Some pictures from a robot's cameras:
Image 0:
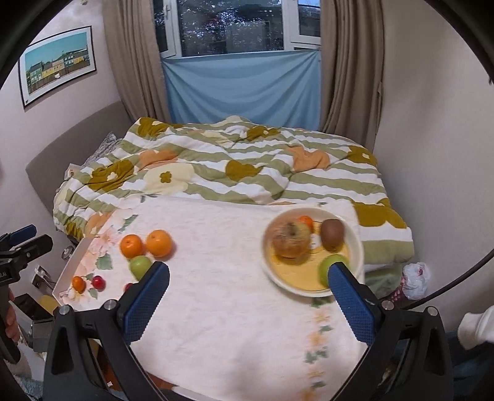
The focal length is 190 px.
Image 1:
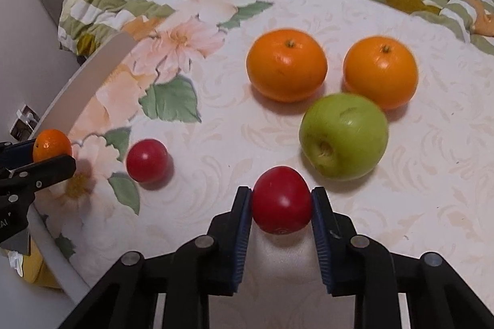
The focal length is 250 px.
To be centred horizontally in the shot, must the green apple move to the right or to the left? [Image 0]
right
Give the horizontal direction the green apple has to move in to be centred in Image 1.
left
